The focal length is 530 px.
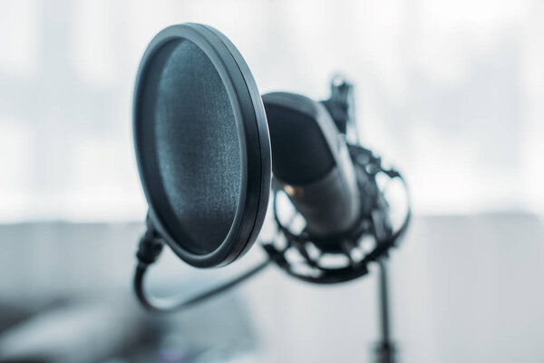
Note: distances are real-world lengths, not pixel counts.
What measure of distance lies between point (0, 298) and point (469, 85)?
4.90 ft

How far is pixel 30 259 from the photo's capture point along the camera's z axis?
5.40 feet

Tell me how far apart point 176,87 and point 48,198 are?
1.36m

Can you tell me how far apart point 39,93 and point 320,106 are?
143 cm

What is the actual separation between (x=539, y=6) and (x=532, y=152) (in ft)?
1.35

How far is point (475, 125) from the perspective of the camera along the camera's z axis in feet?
4.92

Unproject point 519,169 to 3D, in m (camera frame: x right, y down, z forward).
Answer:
(0.69, -0.03, 1.49)

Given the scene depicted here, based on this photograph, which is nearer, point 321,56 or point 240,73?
point 240,73

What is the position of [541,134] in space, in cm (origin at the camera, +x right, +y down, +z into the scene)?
(75, -13, 149)

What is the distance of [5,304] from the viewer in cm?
156

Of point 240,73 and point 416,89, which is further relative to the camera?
point 416,89

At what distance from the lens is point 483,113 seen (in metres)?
1.50

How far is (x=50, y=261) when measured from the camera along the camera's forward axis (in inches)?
65.0

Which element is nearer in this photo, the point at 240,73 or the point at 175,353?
the point at 240,73

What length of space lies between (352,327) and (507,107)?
77 cm

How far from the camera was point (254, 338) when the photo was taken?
1.58m

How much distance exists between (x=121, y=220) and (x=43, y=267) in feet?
0.95

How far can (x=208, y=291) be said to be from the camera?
0.59 m

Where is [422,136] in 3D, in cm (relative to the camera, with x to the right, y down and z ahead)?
(42, -13, 150)

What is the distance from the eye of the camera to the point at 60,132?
162 cm

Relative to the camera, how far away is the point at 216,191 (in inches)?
14.8
